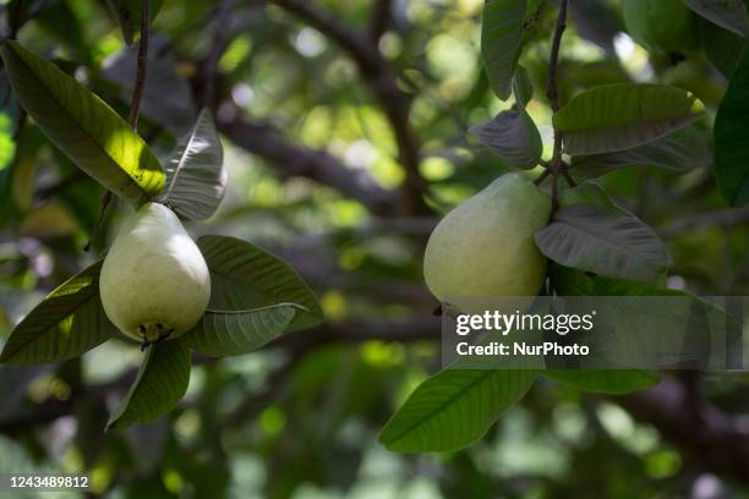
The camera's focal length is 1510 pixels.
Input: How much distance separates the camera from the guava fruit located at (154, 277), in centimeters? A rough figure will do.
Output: Approximately 85 centimeters.
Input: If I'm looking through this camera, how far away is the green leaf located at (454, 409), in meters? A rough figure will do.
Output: Approximately 0.94 meters.
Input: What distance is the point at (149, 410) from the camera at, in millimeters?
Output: Approximately 898 millimeters.
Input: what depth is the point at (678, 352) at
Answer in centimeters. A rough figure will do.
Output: Approximately 91 centimeters.
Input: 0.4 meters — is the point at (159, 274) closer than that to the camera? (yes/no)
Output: No.
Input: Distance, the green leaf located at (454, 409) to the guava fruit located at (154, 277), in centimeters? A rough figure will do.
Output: Approximately 22 centimeters.
